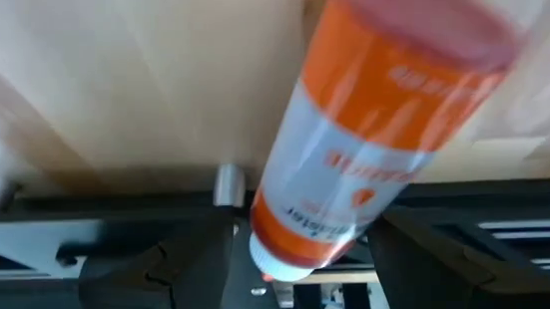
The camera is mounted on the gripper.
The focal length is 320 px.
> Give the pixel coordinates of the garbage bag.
Not in the image
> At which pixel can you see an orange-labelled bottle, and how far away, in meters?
(370,141), 0.067m
